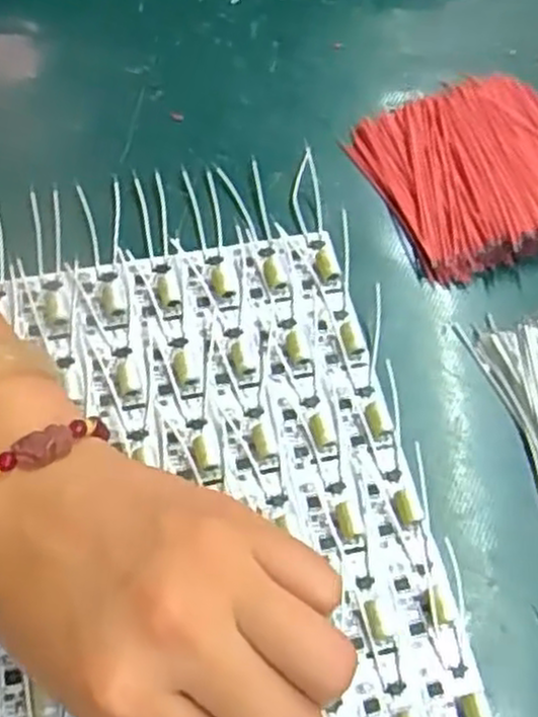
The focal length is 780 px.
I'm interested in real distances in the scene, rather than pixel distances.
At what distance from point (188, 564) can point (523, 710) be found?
0.140m

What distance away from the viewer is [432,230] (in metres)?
0.338

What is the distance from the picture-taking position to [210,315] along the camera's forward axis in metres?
0.317

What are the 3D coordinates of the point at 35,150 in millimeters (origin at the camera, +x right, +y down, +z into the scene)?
(-105, -94, 347)

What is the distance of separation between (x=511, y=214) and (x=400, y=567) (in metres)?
0.155

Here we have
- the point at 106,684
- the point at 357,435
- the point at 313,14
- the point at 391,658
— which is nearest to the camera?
the point at 106,684

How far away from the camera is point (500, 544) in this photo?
0.954 ft

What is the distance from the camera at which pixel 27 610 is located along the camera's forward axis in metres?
0.210

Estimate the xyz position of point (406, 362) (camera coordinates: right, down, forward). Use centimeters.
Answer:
(5.5, 0.1, 31.9)

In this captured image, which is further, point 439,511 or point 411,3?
point 411,3

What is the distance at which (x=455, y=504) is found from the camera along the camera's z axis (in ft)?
0.965

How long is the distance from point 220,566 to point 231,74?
258 millimetres

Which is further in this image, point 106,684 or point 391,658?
point 391,658

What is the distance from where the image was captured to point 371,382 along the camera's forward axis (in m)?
0.312

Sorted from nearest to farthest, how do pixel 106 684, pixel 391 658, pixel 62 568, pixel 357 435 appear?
pixel 106 684, pixel 62 568, pixel 391 658, pixel 357 435

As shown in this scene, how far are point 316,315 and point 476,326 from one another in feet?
0.221

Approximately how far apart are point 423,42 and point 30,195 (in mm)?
211

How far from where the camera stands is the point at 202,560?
0.677 ft

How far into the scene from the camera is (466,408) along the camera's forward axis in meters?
0.313

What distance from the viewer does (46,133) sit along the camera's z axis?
355 mm

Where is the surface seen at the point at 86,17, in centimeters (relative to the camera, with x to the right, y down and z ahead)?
(-9.2, -17.1, 38.8)

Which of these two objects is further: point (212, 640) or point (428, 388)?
point (428, 388)

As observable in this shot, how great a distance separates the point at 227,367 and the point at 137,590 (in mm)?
125
